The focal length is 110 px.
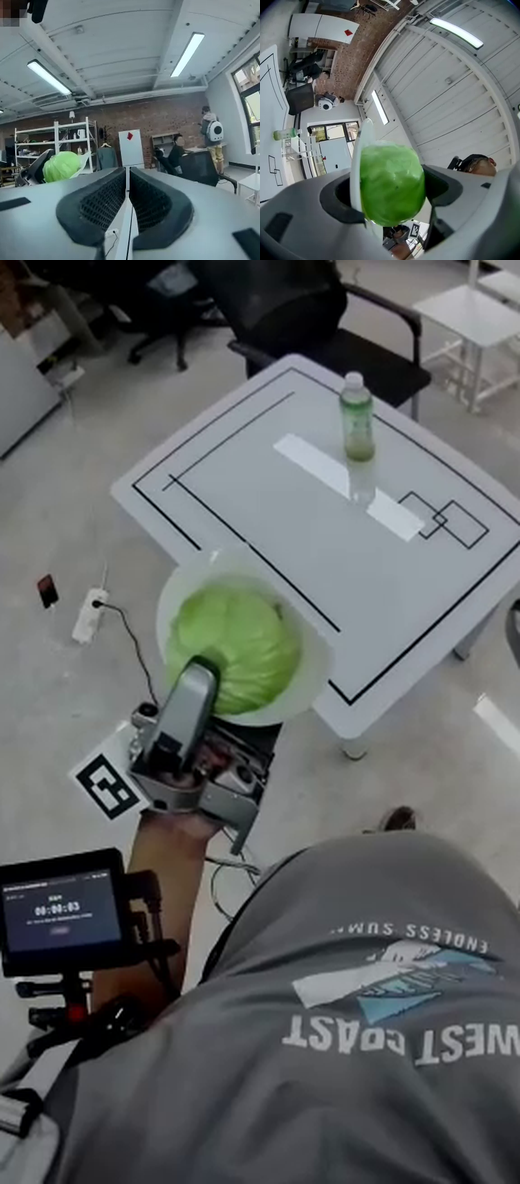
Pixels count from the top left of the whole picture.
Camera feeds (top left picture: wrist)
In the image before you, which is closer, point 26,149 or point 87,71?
point 87,71

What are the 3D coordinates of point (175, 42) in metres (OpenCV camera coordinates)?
(0.861, -1.576, 1.548)

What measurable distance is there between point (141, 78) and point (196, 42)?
1.727 metres

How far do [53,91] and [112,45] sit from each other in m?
2.011

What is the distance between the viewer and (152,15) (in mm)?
1003

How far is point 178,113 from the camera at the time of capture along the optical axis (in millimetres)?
3275

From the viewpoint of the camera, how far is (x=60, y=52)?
1371mm

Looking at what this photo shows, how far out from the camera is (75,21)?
93.5cm

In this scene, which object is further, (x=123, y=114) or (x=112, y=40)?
(x=123, y=114)

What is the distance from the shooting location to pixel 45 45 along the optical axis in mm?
1012

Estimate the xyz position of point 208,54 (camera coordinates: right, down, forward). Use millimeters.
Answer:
(1867, -1694, 1856)

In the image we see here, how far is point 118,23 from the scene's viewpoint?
110.1cm

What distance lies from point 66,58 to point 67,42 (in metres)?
0.406

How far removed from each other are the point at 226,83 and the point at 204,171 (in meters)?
2.680

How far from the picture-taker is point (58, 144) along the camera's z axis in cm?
268.7

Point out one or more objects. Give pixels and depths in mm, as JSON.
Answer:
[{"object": "cabbage", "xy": [62, 166], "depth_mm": 220}]

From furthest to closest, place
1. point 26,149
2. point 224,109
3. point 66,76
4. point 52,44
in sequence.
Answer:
point 26,149, point 224,109, point 66,76, point 52,44

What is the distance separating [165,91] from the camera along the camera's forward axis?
2931mm
